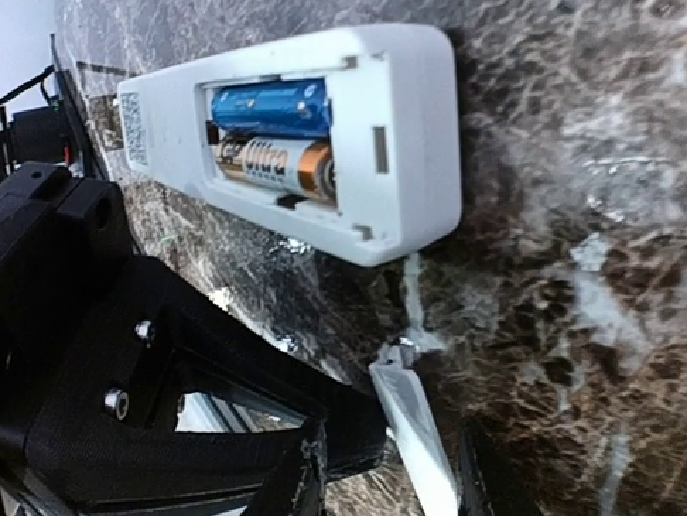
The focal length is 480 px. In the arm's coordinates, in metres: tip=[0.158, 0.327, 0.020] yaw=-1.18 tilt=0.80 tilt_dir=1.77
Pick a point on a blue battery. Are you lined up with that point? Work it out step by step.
Blue battery: at (282, 106)
Where the gripper would land if lowered straight down: (422, 415)
Offset right in the image ≈ -0.018 m
Offset up in the image ≈ 0.067 m
Image right, in the arm's axes = (cos(yaw), sin(yaw)) = (cos(-1.18), sin(-1.18)) = (0.381, -0.925)
Image up, in the arm's axes = (-sin(yaw), cos(yaw)) = (0.925, 0.381)
Move = offset right × image right + offset up × image up = -0.018 × (0.381, -0.925) + 0.067 × (0.925, 0.381) = (0.055, 0.042) m
New position = tip + move = (0.158, 0.327) + (0.055, 0.042) = (0.213, 0.369) m
Distance to move = √(0.055² + 0.042²) = 0.069 m
Lined up (within 0.02 m)? 0.069 ≥ 0.02, so no
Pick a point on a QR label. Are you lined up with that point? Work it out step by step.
QR label: at (130, 106)
Where the gripper would land if lowered straight down: (422, 415)
Offset right in the image ≈ -0.119 m
Offset up in the image ≈ 0.061 m
Image right, in the arm's axes = (cos(yaw), sin(yaw)) = (cos(-1.18), sin(-1.18)) = (0.381, -0.925)
Image up, in the arm's axes = (-sin(yaw), cos(yaw)) = (0.925, 0.381)
Move = offset right × image right + offset up × image up = -0.119 × (0.381, -0.925) + 0.061 × (0.925, 0.381) = (0.011, 0.133) m
New position = tip + move = (0.158, 0.327) + (0.011, 0.133) = (0.169, 0.460) m
Distance to move = √(0.011² + 0.133²) = 0.133 m
Lined up (within 0.02 m)? 0.133 ≥ 0.02, so no
